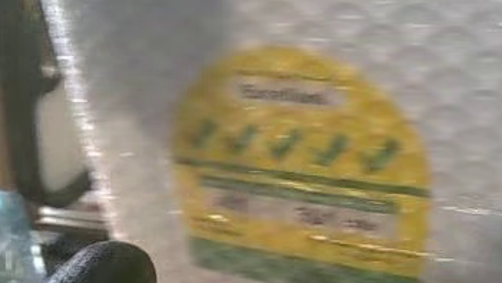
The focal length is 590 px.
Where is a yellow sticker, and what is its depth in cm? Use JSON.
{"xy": [303, 173], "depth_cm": 16.5}
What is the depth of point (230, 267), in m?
0.198
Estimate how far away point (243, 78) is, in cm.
15.5
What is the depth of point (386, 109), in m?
0.147
